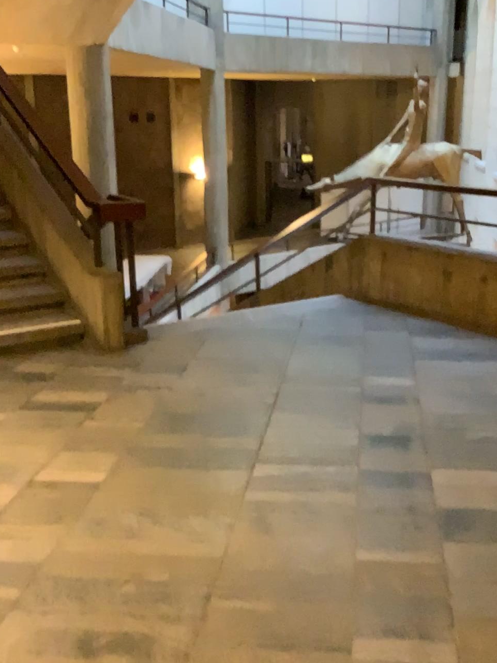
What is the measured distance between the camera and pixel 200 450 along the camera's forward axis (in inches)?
148

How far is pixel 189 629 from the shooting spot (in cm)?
247

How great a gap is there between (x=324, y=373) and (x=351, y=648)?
241 centimetres

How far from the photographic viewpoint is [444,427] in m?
3.92

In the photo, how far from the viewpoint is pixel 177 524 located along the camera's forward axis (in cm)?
308

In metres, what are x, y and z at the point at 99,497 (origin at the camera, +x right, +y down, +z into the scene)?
(-0.59, 0.66, 3.32)

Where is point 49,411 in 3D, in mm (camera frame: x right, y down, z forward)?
(-1002, 407, 4236)

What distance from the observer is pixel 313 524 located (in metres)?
3.05

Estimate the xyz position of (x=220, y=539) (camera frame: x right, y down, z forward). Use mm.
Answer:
(-102, 745, 2961)

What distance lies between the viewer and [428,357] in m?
4.85

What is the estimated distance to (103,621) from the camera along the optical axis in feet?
8.26

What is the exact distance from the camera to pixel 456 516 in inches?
121

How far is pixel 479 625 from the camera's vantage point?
244 centimetres
